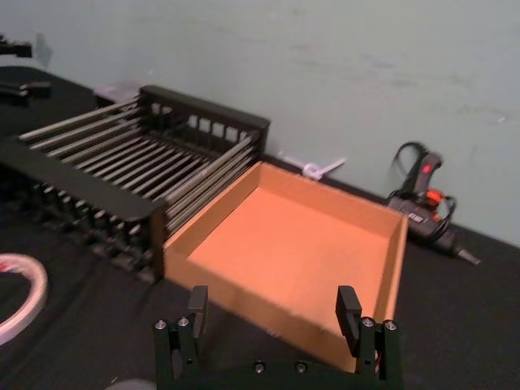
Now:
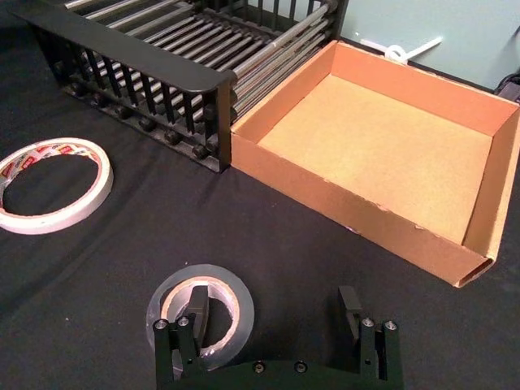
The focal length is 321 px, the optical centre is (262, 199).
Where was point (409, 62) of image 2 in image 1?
[322, 178]
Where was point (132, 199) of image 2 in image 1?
[64, 315]
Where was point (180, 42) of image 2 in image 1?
[126, 160]
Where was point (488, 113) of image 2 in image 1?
[382, 221]
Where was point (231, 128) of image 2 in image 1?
[164, 245]
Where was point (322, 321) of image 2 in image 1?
out of view
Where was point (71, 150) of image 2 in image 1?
[6, 267]
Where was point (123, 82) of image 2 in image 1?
[66, 199]
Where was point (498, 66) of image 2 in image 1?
[388, 181]
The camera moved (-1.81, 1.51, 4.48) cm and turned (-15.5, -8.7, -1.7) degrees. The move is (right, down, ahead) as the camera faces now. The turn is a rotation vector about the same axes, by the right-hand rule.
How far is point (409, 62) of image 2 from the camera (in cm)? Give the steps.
In image 1: (322, 178)
Lens distortion: small
Corrected for the turn = (322, 178) rotated by (15.5, 8.7, 1.7) degrees = (382, 87)
Shift in x = 382 - 409 = -27 px
Pixels from centre = 382 - 262 = 120 px
Depth = (focal length · move right - pixels from centre · move ahead) / shift = (321 · (-1.81) - 120 · 4.48) / (-27) = (-581.01 - 537.6) / (-27) = -1118.61 / (-27) = 41.4 cm
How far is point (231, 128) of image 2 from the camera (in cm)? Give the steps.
In image 1: (164, 245)
Lens distortion: small
Corrected for the turn = (164, 245) rotated by (15.5, 8.7, 1.7) degrees = (216, 155)
Shift in y = 155 - 128 = 27 px
Pixels from centre = 155 - 199 = -44 px
Depth = (focal length · move down - pixels from centre · move ahead) / shift = (321 · 1.51 - (-44) · 4.48) / 27 = (484.71 - (-197.12)) / 27 = 681.83 / 27 = 25.3 cm
